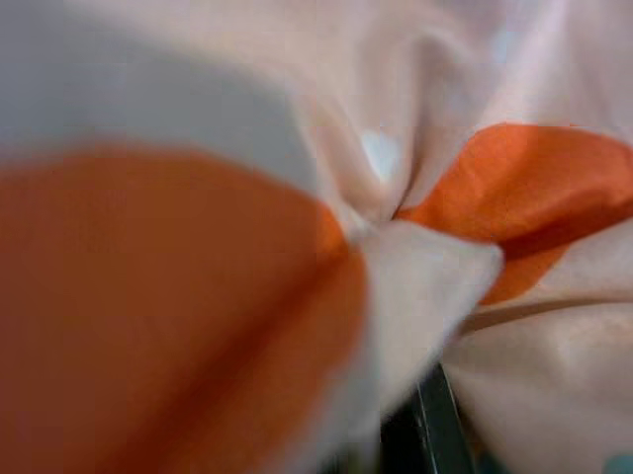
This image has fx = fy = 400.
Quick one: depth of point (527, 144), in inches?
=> 3
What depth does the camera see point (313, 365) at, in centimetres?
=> 8
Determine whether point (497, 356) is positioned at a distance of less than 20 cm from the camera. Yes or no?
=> yes
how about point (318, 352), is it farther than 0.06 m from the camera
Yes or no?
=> yes
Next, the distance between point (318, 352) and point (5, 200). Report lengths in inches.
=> 4
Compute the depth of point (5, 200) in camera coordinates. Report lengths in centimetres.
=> 10
